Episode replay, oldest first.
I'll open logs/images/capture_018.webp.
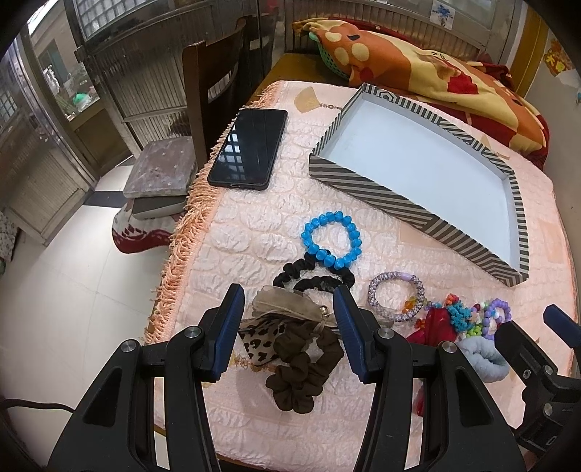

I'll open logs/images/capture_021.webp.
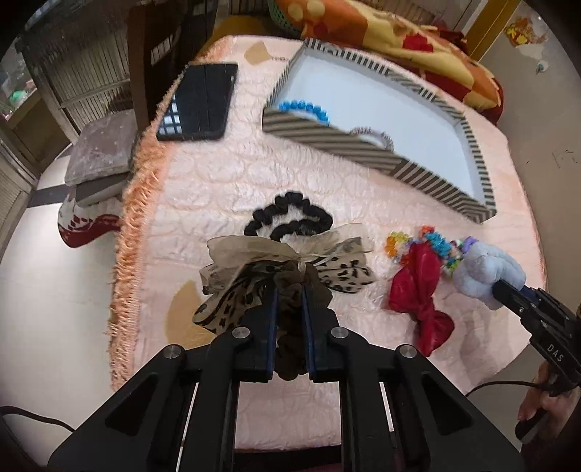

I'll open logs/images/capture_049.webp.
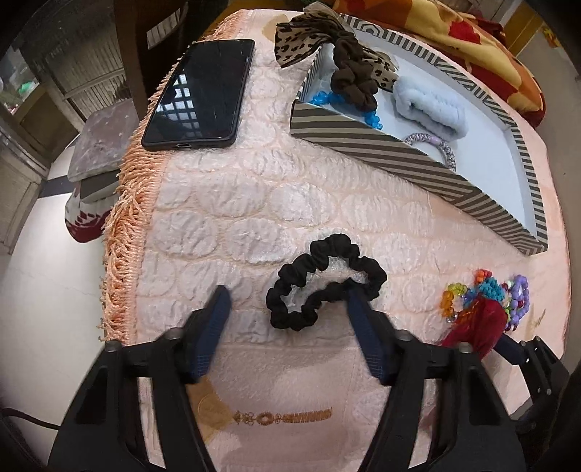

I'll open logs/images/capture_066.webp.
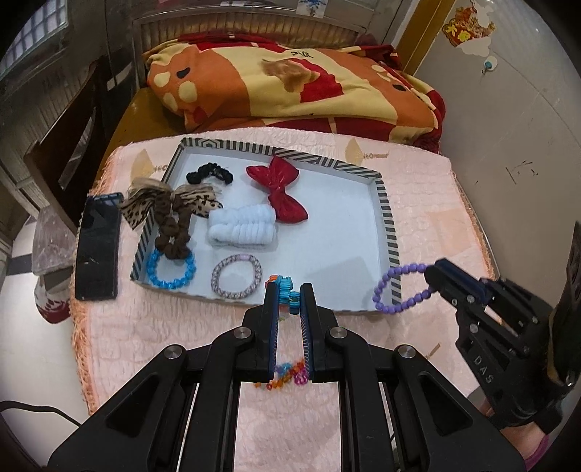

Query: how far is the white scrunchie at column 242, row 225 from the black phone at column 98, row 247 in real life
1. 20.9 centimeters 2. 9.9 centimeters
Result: 1
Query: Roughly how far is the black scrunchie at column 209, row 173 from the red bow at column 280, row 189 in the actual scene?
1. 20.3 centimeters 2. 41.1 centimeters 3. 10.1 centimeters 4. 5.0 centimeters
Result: 3
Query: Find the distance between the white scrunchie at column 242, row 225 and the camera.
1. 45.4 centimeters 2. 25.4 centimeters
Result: 2
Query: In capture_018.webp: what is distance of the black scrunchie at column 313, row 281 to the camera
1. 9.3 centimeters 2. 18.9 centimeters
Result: 2
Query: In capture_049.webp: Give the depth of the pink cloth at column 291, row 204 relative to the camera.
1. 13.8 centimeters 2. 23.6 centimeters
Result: 1
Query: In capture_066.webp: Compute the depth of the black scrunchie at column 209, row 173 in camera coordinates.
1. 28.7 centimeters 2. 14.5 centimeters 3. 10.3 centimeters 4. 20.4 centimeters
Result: 1
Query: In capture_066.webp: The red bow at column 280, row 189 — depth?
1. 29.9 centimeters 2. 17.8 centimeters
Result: 1
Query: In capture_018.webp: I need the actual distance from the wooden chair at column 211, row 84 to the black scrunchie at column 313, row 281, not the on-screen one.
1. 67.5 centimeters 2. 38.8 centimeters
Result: 2
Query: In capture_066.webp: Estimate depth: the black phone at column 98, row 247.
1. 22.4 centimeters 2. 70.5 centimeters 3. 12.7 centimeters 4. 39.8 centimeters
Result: 1
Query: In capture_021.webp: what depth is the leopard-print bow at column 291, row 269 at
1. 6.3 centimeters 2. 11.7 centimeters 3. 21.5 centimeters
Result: 2
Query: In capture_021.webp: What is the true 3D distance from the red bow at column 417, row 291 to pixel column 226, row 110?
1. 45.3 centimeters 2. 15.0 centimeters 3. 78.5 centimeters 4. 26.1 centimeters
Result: 4
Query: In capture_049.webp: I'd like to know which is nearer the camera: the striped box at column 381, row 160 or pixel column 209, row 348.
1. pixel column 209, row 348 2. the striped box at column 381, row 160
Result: 1
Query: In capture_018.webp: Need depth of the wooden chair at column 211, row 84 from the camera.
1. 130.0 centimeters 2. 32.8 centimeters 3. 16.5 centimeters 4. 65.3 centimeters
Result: 2
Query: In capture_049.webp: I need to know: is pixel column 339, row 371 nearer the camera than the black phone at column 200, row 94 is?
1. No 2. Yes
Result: 2
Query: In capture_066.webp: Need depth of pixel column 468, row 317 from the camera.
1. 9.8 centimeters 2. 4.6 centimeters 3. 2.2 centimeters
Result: 1
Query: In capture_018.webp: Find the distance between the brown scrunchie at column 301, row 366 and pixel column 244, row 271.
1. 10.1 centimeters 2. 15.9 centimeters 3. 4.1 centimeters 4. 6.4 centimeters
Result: 1
